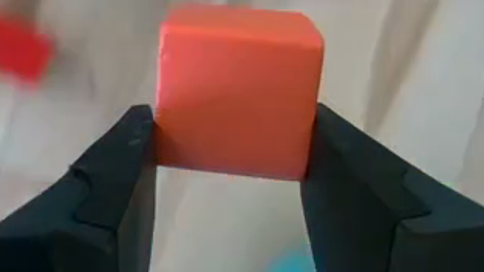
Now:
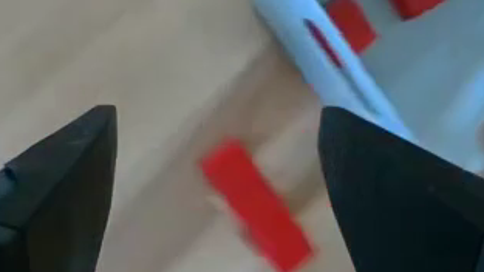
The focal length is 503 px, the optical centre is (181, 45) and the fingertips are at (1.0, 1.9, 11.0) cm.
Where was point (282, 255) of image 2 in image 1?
[24, 65]
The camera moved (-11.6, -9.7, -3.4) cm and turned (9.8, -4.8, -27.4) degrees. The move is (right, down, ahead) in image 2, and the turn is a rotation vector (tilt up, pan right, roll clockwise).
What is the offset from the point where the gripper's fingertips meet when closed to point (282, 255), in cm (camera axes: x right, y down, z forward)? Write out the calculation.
Same point in image 1: (24, 65)
Lens distortion: small
With the camera's turn undone = (24, 65) rotated by (-9.8, 4.8, 27.4) degrees = (55, 83)
Shift in x = 55 − 282 = -227 px
Pixels from centre = 55 − 181 = -126 px
Depth = (focal length × move right − pixels from centre × move ahead) / shift = (503 × (-11.6) − (-126) × (-3.4)) / (-227) = (-5834.8 − 428.4) / (-227) = -6263.2 / (-227) = 27.6 cm
Right of the camera ≈ 5.6 cm
Down from the camera ≈ 11.7 cm
From the fingertips = (right, down, depth) − fingertips = (5.6, 11.7, 27.6) − (1.0, 1.9, 11.0) = (4.6, 9.8, 16.6) cm
Between the fingers? no
